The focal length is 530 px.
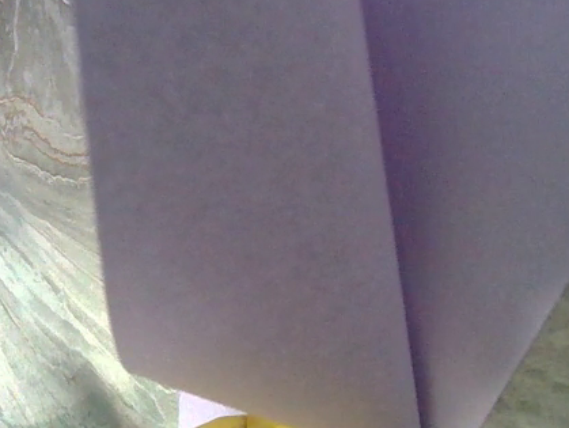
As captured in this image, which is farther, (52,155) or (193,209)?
(52,155)

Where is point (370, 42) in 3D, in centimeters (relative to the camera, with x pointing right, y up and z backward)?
(0.9, 1.9, -6.0)

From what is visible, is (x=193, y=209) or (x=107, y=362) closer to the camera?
(x=193, y=209)

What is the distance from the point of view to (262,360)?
0.075 metres

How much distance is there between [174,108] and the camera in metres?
0.073

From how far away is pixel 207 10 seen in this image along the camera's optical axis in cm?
6.7

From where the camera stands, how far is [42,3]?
0.386 feet

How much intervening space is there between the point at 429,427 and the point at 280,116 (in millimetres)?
42

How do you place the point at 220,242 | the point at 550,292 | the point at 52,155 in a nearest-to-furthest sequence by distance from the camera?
the point at 550,292 → the point at 220,242 → the point at 52,155

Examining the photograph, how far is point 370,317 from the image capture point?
65mm

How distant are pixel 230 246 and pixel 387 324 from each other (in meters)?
0.024

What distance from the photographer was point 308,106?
0.205 feet

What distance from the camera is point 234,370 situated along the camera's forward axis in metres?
0.079

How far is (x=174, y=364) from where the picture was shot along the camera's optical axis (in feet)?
0.291

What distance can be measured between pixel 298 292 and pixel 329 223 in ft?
0.035

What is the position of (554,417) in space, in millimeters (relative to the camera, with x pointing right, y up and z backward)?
(28, -21, -55)

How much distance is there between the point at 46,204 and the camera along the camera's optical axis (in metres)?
0.145

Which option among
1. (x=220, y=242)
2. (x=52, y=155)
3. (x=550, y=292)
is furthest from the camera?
(x=52, y=155)

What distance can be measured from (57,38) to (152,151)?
0.188 ft

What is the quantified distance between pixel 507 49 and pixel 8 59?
134 mm

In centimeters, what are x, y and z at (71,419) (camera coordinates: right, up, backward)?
(-7.5, -7.2, -17.8)

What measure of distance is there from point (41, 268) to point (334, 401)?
123mm

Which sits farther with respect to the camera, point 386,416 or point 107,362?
point 107,362
